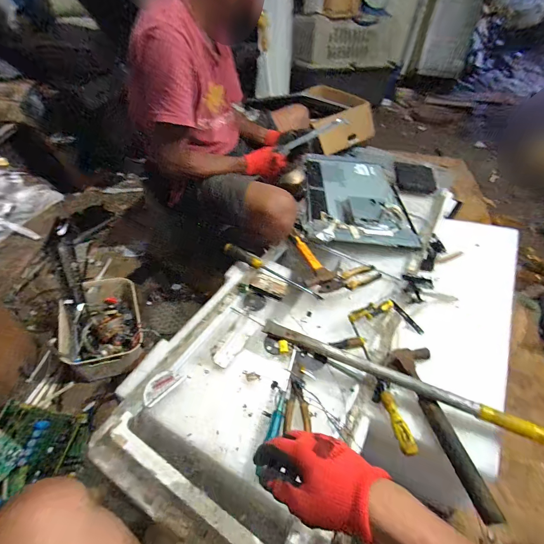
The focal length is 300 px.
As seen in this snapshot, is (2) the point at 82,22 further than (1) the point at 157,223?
Yes

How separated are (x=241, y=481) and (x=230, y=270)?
1.616 feet

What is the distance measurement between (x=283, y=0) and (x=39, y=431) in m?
2.375

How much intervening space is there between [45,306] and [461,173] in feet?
6.829

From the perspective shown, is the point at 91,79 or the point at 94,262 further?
the point at 91,79

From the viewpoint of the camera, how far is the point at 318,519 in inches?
11.80

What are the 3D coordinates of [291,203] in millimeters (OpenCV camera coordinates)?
(53, -187, 816)

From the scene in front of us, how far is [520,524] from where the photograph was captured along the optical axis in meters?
0.714

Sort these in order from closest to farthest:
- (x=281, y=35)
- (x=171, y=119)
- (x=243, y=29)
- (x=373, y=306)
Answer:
(x=373, y=306) < (x=171, y=119) < (x=281, y=35) < (x=243, y=29)

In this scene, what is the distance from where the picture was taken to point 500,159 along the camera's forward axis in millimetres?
1772

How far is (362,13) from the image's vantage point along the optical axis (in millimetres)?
2081

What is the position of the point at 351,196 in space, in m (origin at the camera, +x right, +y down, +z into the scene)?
(0.276, -0.265, 1.048)

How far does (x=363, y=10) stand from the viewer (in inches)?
81.76

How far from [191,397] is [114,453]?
0.489 feet

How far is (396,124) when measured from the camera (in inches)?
90.13

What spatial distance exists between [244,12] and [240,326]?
2.533m

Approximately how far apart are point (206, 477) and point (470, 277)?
0.801 metres

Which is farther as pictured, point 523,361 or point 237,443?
point 523,361

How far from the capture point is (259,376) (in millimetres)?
618

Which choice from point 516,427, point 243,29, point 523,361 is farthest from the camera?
point 243,29

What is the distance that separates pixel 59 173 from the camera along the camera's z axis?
1.588m

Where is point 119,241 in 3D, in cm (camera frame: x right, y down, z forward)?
(-69.7, -14.1, 137.4)

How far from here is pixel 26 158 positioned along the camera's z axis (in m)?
1.429
